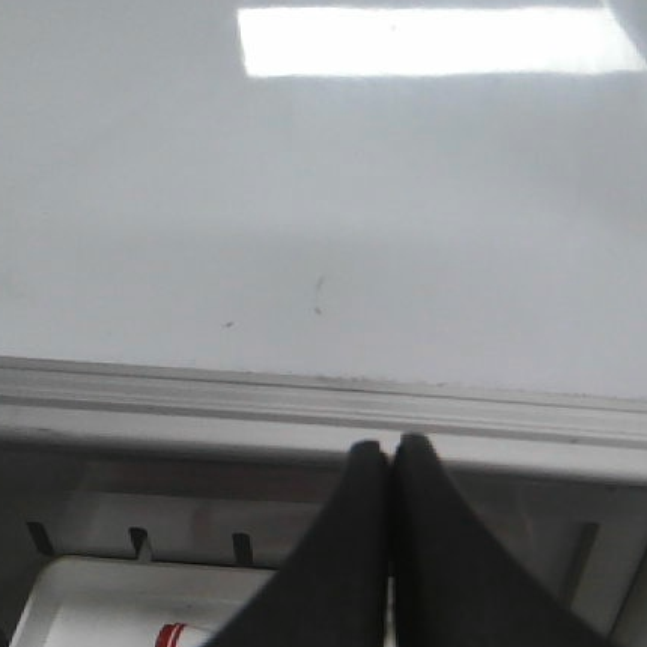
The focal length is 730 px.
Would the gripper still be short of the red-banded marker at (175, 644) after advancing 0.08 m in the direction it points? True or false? true
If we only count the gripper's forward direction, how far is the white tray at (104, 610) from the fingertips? 139 mm
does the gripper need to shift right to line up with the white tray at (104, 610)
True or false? false
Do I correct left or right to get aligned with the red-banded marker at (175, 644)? left
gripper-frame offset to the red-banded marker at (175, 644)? left 83 mm, down 157 mm and forward 123 mm
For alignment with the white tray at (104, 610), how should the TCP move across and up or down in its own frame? left 116 mm and down 155 mm
